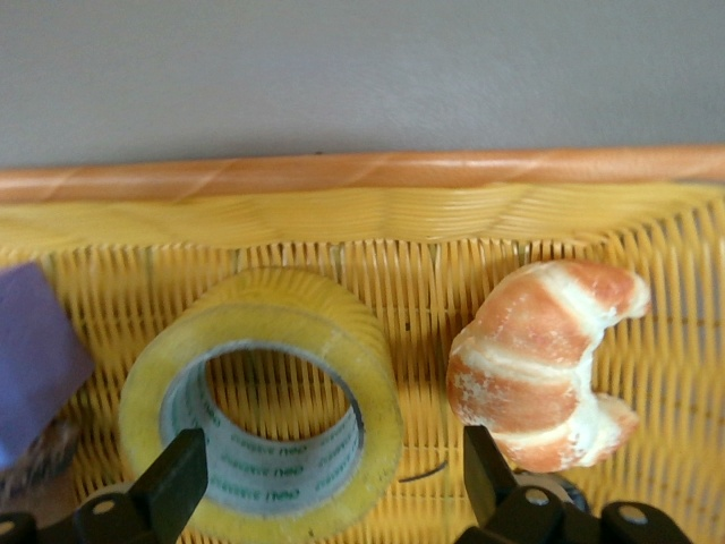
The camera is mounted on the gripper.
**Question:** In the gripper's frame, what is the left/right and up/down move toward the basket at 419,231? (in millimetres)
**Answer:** Go 33 millimetres to the right and 75 millimetres up.

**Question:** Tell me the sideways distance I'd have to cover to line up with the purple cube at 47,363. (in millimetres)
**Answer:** I'd say 124 millimetres to the left.

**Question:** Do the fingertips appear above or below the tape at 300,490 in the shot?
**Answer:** The fingertips appear above the tape at 300,490 in the shot.

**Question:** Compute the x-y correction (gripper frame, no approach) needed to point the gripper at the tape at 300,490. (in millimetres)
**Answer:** Aligning the claw with the tape at 300,490 in the end effector's frame takes 18 millimetres to the left and 40 millimetres down.

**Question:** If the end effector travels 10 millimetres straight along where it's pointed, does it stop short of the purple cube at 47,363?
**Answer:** yes

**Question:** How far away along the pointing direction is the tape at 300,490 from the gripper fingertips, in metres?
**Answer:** 0.026 metres forward.

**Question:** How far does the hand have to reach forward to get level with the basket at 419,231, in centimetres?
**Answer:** The basket at 419,231: 2.2 centimetres.

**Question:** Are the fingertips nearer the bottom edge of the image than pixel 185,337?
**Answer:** Yes.

